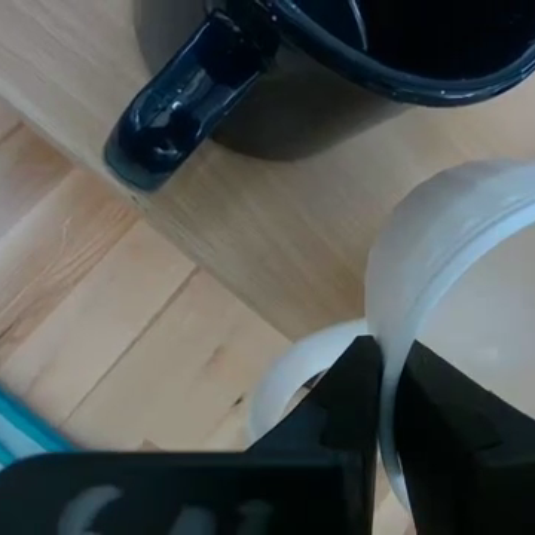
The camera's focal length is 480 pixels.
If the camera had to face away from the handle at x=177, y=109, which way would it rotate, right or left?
right
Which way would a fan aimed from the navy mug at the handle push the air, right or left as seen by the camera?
left
